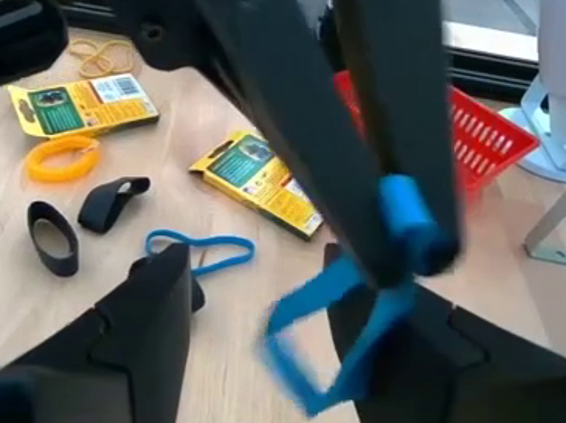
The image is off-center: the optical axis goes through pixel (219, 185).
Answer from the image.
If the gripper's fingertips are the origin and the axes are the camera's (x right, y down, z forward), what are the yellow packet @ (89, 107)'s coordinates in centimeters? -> [-11.9, -8.2, 32.2]
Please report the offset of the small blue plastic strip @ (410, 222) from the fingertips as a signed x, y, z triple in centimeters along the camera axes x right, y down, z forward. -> [1.7, -1.3, -3.8]
